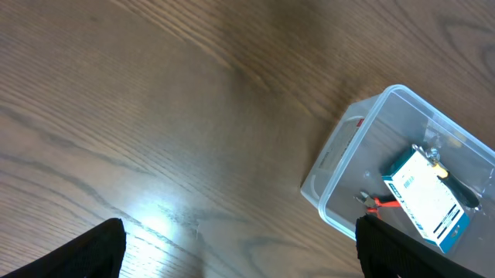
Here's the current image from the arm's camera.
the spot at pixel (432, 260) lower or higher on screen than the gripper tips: lower
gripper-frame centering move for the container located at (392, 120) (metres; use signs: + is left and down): (-0.226, 0.075)
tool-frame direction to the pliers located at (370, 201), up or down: down
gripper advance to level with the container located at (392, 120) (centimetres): 29.7
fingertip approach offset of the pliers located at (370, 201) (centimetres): 23.9
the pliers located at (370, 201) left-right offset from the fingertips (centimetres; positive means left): -19.0
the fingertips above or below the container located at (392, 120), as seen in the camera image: below
